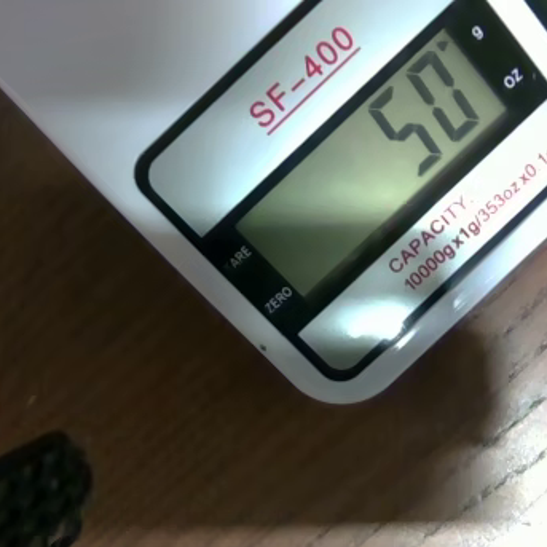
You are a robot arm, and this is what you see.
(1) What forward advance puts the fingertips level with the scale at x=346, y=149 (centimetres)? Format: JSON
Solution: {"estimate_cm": 2.5}
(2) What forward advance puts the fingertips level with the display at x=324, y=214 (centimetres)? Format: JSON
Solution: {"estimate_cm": 2.1}
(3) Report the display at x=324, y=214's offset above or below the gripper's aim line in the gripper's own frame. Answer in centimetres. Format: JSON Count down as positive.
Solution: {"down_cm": -4.2}
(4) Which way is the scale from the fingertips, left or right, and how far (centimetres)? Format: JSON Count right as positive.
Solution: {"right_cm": 0.3}
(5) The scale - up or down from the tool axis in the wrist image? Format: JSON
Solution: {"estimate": "up"}
